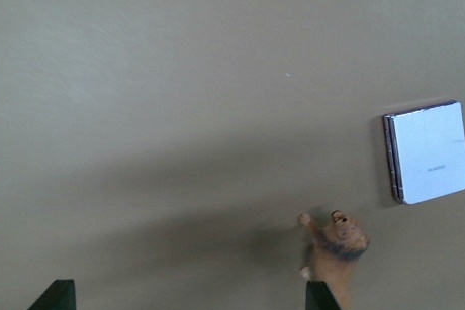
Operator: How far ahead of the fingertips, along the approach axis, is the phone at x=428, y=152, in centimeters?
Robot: Around 19.7 centimeters.
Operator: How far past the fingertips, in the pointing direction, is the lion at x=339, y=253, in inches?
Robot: Around 5.3 inches.
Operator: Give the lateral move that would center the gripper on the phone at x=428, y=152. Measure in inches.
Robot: Right: 8.0 inches.
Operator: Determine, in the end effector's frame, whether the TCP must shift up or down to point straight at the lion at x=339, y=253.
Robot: Down.
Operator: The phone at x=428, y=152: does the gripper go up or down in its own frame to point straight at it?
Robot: Up.
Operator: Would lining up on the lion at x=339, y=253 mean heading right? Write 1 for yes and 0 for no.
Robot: 1
